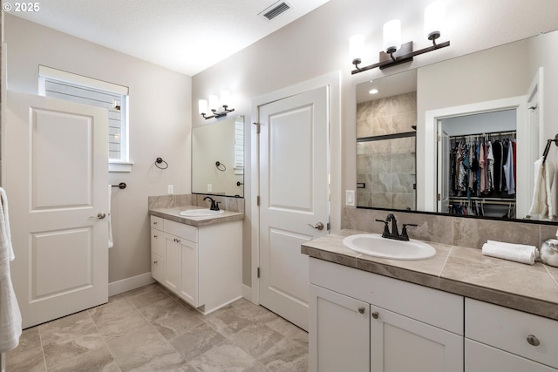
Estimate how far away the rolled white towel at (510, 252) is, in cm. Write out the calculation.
Edge pixels: (482, 246), (537, 257)
Physical size: about 26.9 cm
Size in the image = sqrt((537 - 482)^2 + (257 - 246)^2) = 56 px
Focal length: about 240 px
Distance from the camera = focal length * physical size / size in the image = 240 * 26.9 / 56 = 115.3 cm
